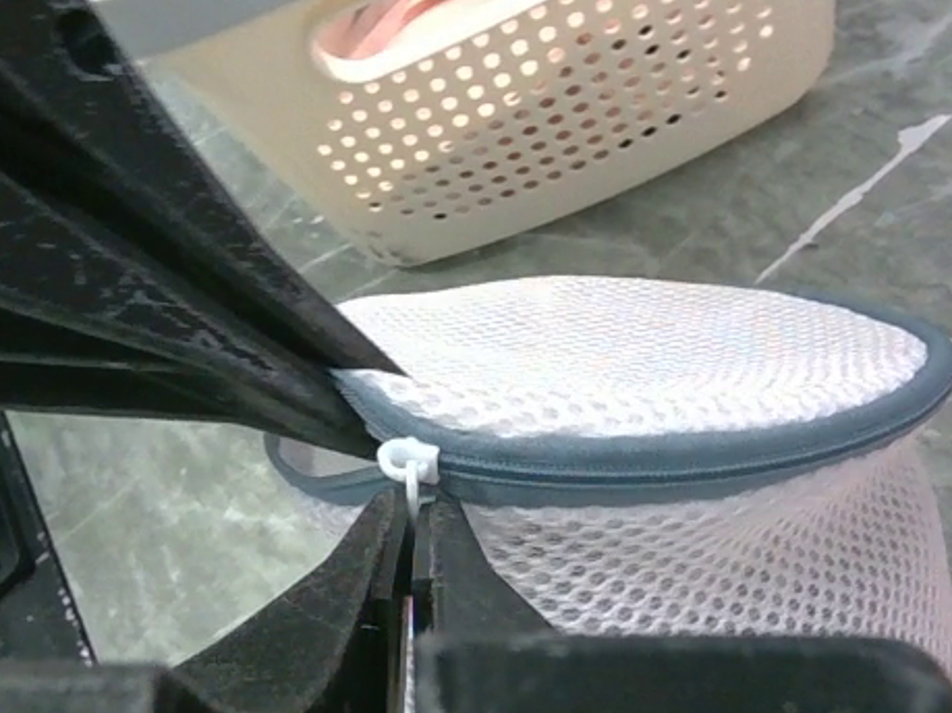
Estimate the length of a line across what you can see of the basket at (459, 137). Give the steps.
Physical span ≈ 24.1 cm
Opposite edges: (191, 87), (807, 87)
Span in the image = 807 - 191 = 616 px
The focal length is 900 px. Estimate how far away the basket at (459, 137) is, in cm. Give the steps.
Depth = focal length × physical span / span in the image = 900 × 24.1 / 616 = 35.2 cm
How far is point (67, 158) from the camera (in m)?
0.12
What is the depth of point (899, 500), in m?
0.18
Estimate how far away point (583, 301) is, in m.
0.20
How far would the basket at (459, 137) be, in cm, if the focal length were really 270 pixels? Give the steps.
Depth = focal length × physical span / span in the image = 270 × 24.1 / 616 = 10.6 cm
